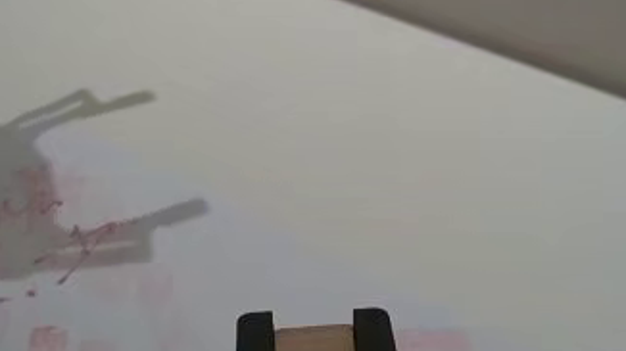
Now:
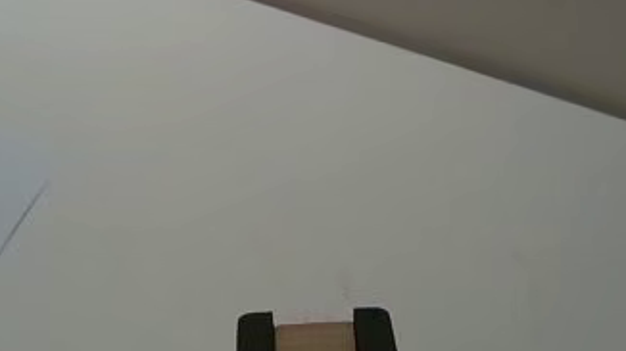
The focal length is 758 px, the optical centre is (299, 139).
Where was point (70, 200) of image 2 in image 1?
out of view
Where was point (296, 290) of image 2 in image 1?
out of view
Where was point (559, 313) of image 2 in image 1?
out of view
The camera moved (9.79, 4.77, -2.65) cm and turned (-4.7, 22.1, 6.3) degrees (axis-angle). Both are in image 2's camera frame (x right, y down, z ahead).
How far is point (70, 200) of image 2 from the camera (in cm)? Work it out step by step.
Match in image 1: out of view, so can't triangulate
Estimated depth ≈ 29.8 cm
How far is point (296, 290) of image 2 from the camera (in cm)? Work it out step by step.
Match in image 1: out of view, so can't triangulate
Estimated depth ≈ 29.0 cm
